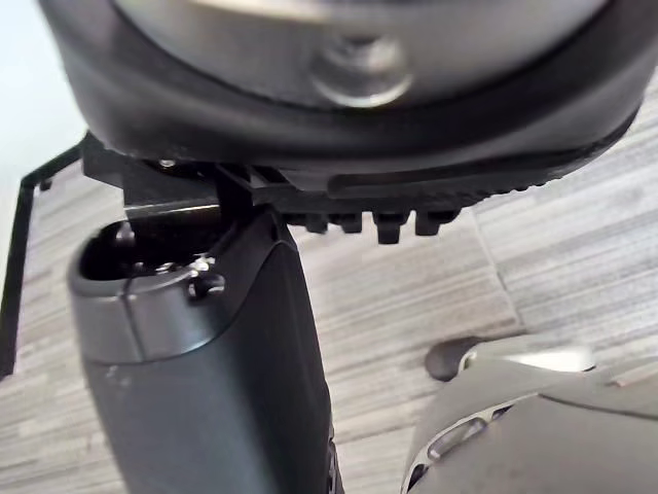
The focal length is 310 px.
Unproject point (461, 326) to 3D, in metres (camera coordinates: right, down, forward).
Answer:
(0.222, 0.132, 0.546)

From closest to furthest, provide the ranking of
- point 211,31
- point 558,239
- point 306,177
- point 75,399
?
point 211,31 < point 306,177 < point 558,239 < point 75,399

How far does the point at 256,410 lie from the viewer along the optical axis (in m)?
0.06

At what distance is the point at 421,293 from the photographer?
0.57m

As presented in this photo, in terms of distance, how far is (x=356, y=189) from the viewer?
0.228ft

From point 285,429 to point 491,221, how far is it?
1.888ft

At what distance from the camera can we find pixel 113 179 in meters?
0.06

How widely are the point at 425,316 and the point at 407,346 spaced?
64mm

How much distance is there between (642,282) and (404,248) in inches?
14.57

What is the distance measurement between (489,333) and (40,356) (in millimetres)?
1224

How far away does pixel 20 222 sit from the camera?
1.00 meters

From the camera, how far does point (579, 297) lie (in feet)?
1.64

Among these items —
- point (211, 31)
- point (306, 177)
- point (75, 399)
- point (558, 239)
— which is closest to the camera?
point (211, 31)

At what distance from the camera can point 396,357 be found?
0.57 meters

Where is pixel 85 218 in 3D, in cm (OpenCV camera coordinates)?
(-73.0, -9.7, 90.3)

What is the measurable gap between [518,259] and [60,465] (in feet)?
4.18

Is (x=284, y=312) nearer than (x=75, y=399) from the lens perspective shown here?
Yes

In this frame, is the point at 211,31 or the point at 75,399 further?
the point at 75,399

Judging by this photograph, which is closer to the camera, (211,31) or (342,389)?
(211,31)

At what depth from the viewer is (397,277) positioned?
0.59m

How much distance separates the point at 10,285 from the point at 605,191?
5.157 feet

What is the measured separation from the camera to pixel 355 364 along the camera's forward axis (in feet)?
1.95

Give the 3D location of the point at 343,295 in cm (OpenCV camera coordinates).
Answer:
(1.7, 8.8, 61.6)
